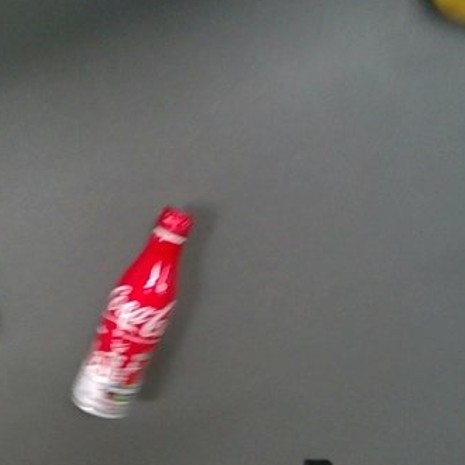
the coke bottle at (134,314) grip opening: 5.2 centimeters
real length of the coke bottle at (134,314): 18.9 centimeters
